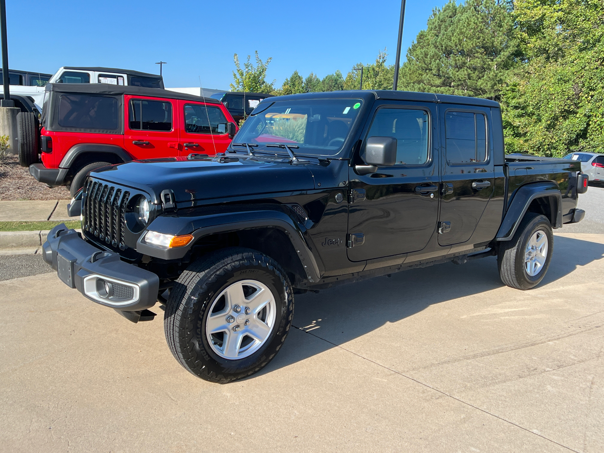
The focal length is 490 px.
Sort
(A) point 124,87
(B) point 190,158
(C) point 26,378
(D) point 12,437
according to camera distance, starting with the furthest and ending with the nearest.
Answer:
(A) point 124,87 > (B) point 190,158 > (C) point 26,378 > (D) point 12,437

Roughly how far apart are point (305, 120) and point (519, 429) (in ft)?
8.87

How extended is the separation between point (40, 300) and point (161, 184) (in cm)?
231

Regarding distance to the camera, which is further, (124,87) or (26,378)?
(124,87)

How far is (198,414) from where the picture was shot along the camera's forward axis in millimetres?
2844

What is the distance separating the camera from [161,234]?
2.84 metres

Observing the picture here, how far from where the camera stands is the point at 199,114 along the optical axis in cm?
902

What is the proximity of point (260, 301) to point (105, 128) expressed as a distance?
6103 mm

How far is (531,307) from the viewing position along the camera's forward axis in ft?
16.0

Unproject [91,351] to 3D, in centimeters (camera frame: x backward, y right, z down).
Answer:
(-354, -151, 90)

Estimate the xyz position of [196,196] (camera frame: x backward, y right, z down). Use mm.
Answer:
(-2980, -634, -183)

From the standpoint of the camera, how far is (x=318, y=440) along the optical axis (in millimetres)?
2652

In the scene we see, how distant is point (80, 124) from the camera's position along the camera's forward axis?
8.05 m

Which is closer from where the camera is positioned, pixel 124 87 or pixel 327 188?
pixel 327 188

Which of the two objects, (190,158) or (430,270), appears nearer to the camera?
(190,158)

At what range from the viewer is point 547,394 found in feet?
10.5

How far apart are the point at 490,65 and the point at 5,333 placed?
3475 cm

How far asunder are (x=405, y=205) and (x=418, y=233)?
1.04ft

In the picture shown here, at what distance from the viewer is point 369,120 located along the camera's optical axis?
12.5ft

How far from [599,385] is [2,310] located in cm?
464

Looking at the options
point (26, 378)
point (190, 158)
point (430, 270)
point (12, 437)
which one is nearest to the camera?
point (12, 437)

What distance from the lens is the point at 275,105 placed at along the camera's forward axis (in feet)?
14.7

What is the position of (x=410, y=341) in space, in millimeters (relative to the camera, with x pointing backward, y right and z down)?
(-3945, 863, 914)
